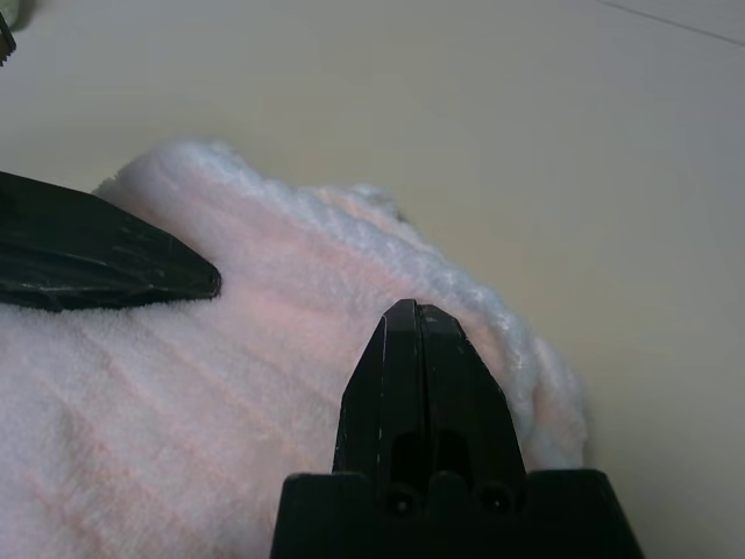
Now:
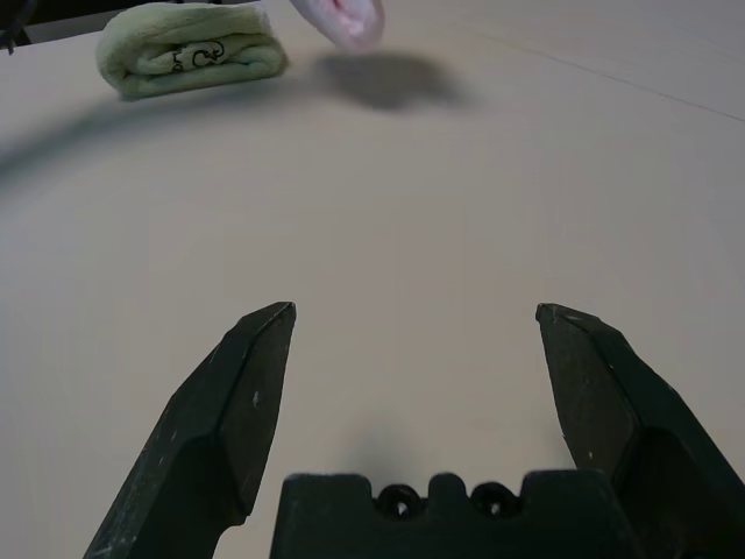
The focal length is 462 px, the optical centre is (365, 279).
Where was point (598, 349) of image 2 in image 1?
on the gripper
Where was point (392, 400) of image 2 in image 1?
out of view
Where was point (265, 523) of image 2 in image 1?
out of view
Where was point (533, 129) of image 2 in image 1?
[415, 65]
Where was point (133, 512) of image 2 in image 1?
on the gripper
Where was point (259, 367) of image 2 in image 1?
on the gripper
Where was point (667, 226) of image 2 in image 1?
[608, 202]
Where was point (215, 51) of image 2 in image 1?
out of view
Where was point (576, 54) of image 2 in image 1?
out of view
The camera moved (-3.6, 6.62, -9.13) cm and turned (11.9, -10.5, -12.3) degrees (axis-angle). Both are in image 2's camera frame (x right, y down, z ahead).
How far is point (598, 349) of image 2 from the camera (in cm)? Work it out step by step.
Match in image 1: it moves with the camera, so can't triangulate
Estimated depth ≈ 9.3 cm
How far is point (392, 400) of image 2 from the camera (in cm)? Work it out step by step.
Match in image 1: out of view, so can't triangulate
Estimated depth ≈ 19.3 cm
